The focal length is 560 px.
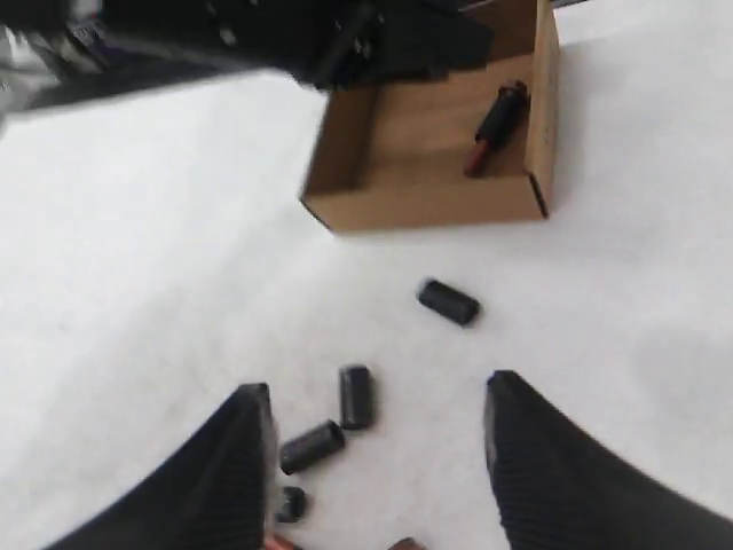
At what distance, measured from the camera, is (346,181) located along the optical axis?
362 millimetres

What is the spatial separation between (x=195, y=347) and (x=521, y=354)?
0.650 feet

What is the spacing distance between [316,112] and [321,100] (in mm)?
11

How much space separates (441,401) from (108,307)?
0.783ft

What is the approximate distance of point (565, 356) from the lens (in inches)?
10.17

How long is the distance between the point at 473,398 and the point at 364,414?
52 millimetres

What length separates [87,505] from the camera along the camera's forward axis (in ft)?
1.079

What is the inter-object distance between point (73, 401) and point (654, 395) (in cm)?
33.2

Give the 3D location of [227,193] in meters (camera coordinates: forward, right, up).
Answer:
(0.390, -0.098, 0.040)

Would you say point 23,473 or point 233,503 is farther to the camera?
point 23,473

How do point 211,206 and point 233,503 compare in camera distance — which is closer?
point 233,503

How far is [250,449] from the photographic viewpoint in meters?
0.100

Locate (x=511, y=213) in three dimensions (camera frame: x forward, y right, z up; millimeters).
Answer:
(288, 73, 19)

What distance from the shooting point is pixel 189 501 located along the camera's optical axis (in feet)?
0.249

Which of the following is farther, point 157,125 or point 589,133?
point 157,125

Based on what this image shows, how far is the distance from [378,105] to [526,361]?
0.700 feet

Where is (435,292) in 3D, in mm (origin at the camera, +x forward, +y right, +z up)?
(281, 33, -21)

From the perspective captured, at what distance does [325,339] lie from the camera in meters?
0.296

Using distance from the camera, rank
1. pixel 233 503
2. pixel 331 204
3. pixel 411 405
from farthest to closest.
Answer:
pixel 331 204 → pixel 411 405 → pixel 233 503

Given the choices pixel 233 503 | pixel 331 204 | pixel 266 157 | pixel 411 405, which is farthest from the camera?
pixel 266 157

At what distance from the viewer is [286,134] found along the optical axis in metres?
0.398

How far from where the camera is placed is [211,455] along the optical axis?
0.087 meters

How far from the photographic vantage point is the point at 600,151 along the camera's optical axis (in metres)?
0.291
